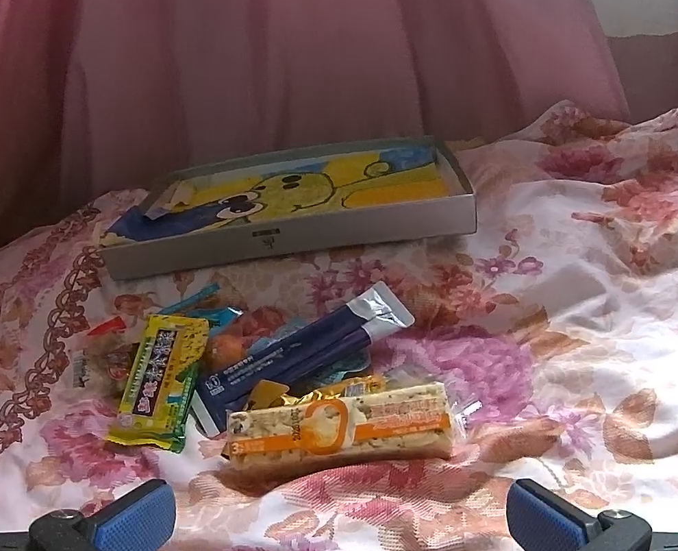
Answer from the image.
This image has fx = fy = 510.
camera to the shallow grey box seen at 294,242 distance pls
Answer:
44.5 centimetres
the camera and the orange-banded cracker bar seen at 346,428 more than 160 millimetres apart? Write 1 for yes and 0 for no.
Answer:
1
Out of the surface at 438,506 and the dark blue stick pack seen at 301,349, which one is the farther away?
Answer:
the dark blue stick pack seen at 301,349
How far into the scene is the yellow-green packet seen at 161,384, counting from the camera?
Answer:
33.8 centimetres
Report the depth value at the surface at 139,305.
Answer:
45.0 centimetres
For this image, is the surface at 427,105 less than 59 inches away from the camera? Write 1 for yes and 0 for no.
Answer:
1
